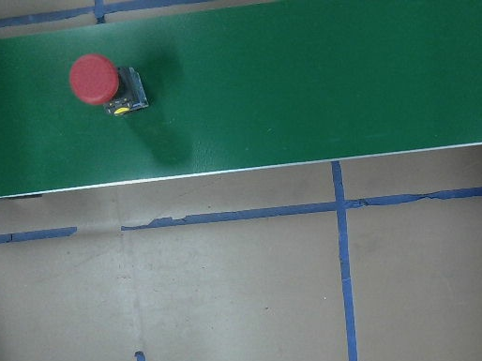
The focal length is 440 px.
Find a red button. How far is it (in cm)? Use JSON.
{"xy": [93, 75], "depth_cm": 36.3}
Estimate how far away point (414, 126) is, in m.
0.402
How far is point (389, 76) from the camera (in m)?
0.401
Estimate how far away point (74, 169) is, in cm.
41.8
